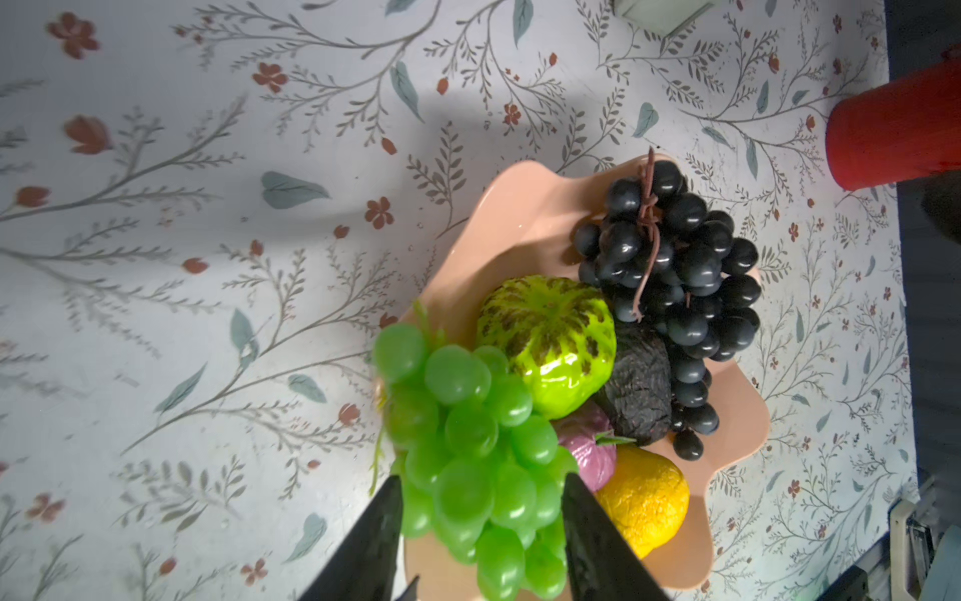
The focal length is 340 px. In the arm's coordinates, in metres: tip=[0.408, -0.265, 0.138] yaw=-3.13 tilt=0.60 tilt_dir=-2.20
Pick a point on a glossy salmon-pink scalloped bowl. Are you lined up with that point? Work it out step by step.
Glossy salmon-pink scalloped bowl: pixel (532, 207)
Spot straight below the gripper: (470, 476)
Error right in the picture ≈ 0.058 m
Error up in the picture ≈ 0.097 m
Picture right, in the arm's axes = (cos(yaw), sin(yaw)) = (cos(-3.13), sin(-3.13)) = (-1.000, -0.012)
Picture up, in the arm's axes = (-sin(yaw), cos(yaw)) = (0.012, -1.000)
Move = error right · picture right + error up · picture up = 0.058 · (-1.000, -0.012) + 0.097 · (0.012, -1.000) = (-0.057, -0.098) m
Target = tip + move = (0.408, -0.265) + (-0.057, -0.098) = (0.351, -0.363) m
Distance to move = √((-0.057)² + (-0.098)²) = 0.113 m
Lined up (within 0.02 m)? 0.113 ≥ 0.02, so no
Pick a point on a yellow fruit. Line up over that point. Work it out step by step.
Yellow fruit: pixel (645, 497)
Spot straight below the gripper: (470, 476)
Error right in the picture ≈ 0.120 m
Error up in the picture ≈ -0.052 m
Picture right, in the arm's axes = (cos(yaw), sin(yaw)) = (cos(-3.13), sin(-3.13)) = (-1.000, -0.012)
Picture up, in the arm's axes = (-sin(yaw), cos(yaw)) = (0.012, -1.000)
Move = error right · picture right + error up · picture up = 0.120 · (-1.000, -0.012) + (-0.052) · (0.012, -1.000) = (-0.121, 0.051) m
Target = tip + move = (0.408, -0.265) + (-0.121, 0.051) = (0.287, -0.214) m
Distance to move = √((-0.121)² + 0.051²) = 0.131 m
Lined up before the move (within 0.02 m)? 0.131 ≥ 0.02, so no
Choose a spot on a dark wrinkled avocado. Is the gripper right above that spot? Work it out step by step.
Dark wrinkled avocado: pixel (632, 397)
Spot straight below the gripper: (470, 476)
Error right in the picture ≈ 0.119 m
Error up in the picture ≈ -0.001 m
Picture right, in the arm's axes = (cos(yaw), sin(yaw)) = (cos(-3.13), sin(-3.13)) = (-1.000, -0.012)
Picture up, in the arm's axes = (-sin(yaw), cos(yaw)) = (0.012, -1.000)
Move = error right · picture right + error up · picture up = 0.119 · (-1.000, -0.012) + (-0.001) · (0.012, -1.000) = (-0.119, 0.000) m
Target = tip + move = (0.408, -0.265) + (-0.119, 0.000) = (0.289, -0.265) m
Distance to move = √((-0.119)² + 0.000²) = 0.119 m
Lined up (within 0.02 m)? 0.119 ≥ 0.02, so no
